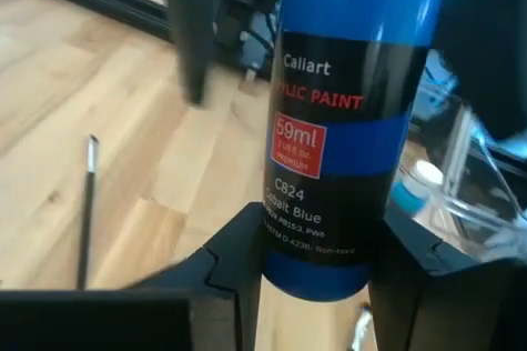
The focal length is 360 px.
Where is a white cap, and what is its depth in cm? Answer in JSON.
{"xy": [423, 180], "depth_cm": 30.4}
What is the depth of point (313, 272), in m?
0.085
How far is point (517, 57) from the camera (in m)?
0.079
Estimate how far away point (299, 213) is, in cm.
8.2
